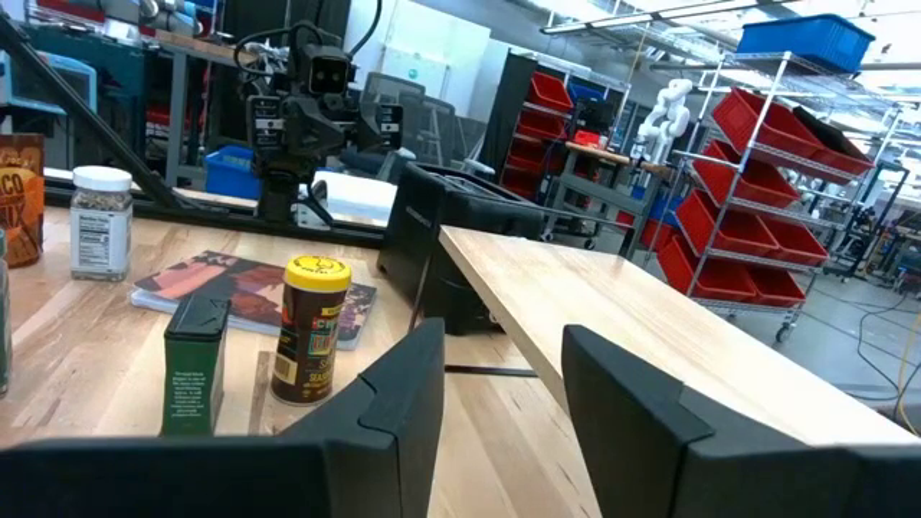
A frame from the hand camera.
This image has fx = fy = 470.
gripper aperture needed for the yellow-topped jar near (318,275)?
4.1 cm
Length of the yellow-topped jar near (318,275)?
11.7 cm
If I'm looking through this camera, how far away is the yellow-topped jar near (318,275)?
33.5 cm
